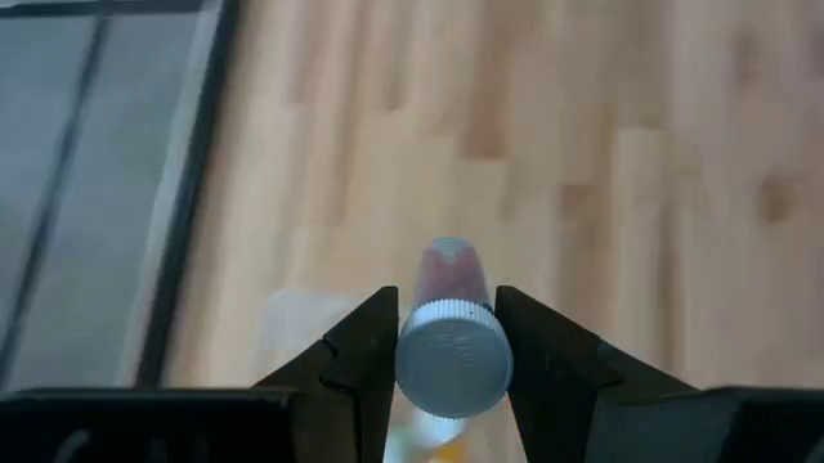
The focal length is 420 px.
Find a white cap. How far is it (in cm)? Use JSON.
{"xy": [453, 353], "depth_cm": 8.7}
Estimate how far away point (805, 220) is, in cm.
29.7
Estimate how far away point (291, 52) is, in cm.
40.9
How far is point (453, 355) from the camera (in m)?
0.087
